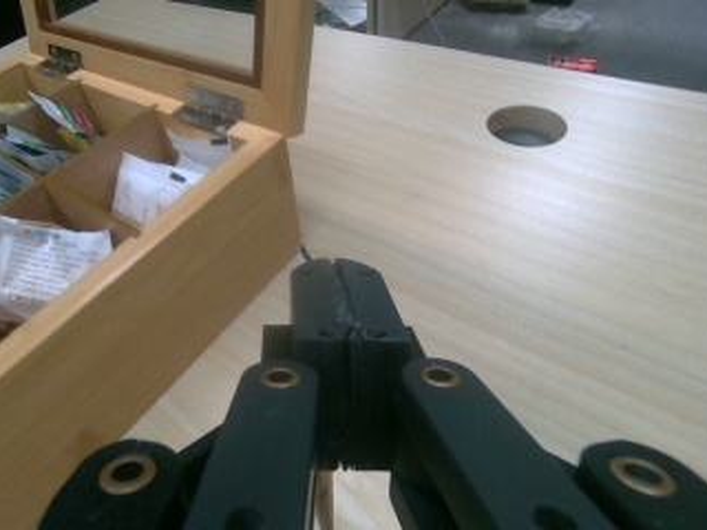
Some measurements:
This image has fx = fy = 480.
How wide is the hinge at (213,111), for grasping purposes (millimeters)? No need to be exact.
18 millimeters
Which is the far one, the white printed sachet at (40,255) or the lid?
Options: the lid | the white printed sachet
the lid
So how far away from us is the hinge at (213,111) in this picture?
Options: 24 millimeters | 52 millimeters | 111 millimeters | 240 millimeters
240 millimeters
